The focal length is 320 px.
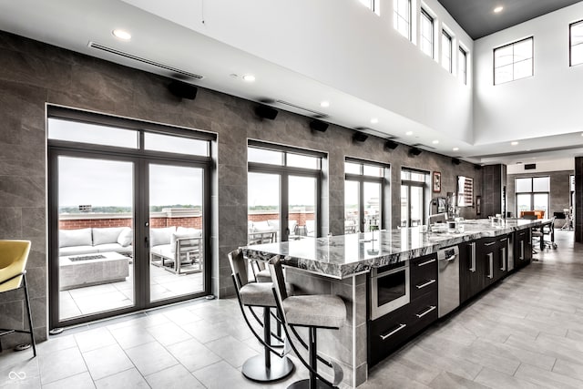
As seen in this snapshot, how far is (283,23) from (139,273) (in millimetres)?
3452

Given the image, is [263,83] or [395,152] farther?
[395,152]

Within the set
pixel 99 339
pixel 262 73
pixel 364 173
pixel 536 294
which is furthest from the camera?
pixel 364 173

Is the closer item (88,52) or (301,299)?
(301,299)

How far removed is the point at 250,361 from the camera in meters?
2.66

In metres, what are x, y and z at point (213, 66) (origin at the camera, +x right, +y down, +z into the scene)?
(-0.91, -1.49, 3.71)

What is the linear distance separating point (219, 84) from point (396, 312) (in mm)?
3490

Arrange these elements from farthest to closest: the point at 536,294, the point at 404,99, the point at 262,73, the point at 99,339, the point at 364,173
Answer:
the point at 364,173 → the point at 404,99 → the point at 536,294 → the point at 262,73 → the point at 99,339

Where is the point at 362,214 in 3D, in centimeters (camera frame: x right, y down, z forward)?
(163, 46, 734)

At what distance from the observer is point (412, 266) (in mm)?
2877

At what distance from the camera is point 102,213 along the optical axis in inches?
149

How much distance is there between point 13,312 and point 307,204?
4405 millimetres

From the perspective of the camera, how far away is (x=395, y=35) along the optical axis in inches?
217

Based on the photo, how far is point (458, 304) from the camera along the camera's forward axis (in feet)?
12.3

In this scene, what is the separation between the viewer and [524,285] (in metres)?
5.11

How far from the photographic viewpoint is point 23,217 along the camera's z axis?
306cm

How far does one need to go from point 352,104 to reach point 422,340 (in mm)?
3489

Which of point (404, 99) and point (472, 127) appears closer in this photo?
point (404, 99)

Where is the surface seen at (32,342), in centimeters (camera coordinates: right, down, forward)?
(-235, 134, 288)

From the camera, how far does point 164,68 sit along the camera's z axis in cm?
376

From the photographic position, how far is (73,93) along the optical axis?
11.0 feet

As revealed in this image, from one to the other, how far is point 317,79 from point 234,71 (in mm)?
1038

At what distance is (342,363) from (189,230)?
118 inches
